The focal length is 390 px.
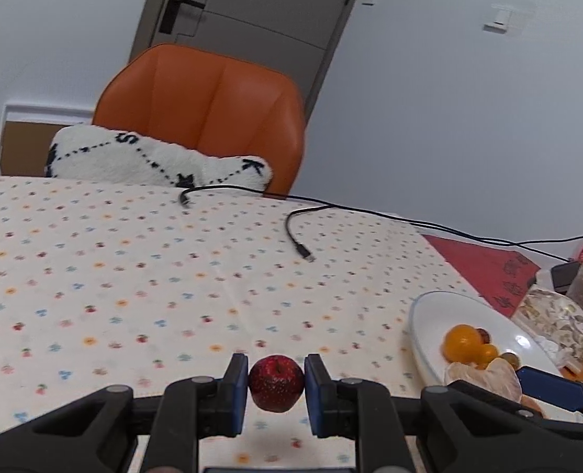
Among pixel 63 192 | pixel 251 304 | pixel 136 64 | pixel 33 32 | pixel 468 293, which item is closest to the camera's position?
pixel 251 304

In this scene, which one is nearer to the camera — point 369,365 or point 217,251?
point 369,365

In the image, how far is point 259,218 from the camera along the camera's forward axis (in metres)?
0.485

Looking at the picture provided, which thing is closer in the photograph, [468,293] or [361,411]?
[361,411]

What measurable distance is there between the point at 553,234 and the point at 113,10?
167.5 centimetres

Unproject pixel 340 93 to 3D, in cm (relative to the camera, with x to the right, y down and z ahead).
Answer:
(22.1, -64.7, 166.2)

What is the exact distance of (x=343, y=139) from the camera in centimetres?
162.7

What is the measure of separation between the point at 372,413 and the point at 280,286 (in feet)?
0.932

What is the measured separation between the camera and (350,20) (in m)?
1.628

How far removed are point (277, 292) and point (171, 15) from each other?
1447mm

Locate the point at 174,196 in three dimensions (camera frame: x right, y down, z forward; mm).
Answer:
(-141, -50, 456)

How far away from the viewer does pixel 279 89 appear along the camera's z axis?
0.862 metres

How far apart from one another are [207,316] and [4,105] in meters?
1.552

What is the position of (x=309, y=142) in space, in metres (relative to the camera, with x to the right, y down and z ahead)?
(0.085, -0.453, 1.846)

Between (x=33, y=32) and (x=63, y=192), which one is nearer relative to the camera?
(x=63, y=192)

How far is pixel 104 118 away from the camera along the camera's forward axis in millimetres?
749

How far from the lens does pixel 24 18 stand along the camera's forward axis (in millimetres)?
1066

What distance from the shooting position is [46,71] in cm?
123.2

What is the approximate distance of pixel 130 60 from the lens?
1375mm

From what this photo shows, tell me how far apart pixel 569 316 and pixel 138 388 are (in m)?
0.534

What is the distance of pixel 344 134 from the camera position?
162.1 centimetres

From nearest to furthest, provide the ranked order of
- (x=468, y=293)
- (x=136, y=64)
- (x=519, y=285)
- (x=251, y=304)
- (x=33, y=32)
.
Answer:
1. (x=251, y=304)
2. (x=468, y=293)
3. (x=519, y=285)
4. (x=136, y=64)
5. (x=33, y=32)

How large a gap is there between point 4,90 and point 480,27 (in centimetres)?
176.1
